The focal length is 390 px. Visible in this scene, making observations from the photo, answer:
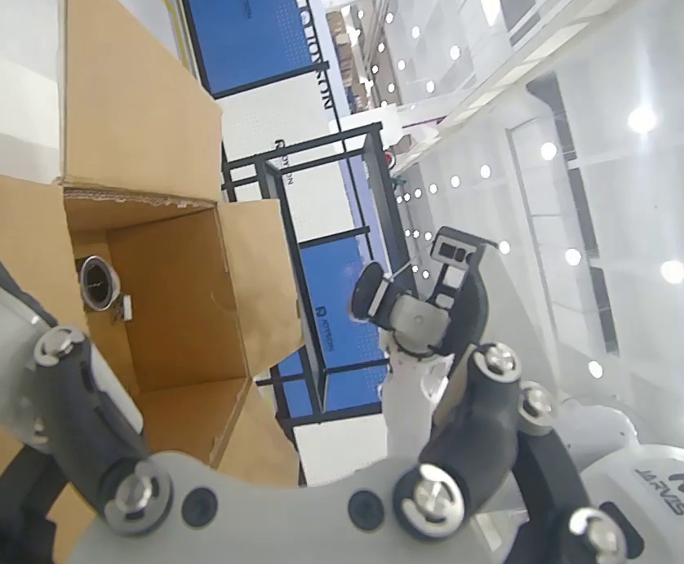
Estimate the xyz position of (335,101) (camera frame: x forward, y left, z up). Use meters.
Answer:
(3.043, 0.037, 1.455)

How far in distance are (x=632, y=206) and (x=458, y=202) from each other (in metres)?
2.202

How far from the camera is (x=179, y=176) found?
313 mm

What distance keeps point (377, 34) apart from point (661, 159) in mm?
3527

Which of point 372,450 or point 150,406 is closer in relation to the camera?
point 150,406

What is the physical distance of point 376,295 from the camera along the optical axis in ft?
1.334

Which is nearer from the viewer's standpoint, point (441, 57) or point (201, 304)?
point (201, 304)

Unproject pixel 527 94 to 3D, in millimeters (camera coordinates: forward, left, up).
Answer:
(4870, -2307, 2314)

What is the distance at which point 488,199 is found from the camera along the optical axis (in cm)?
571.2

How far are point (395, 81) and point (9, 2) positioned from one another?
5039 mm

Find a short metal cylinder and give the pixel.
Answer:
(97, 284)

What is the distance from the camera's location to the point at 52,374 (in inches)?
2.73

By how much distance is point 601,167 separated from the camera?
14.583 feet

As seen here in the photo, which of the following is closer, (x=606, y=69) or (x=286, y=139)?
(x=286, y=139)

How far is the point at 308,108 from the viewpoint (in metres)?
2.985

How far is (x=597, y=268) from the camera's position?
4887 mm

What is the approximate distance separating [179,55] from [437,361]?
10.224ft

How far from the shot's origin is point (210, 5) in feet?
9.155
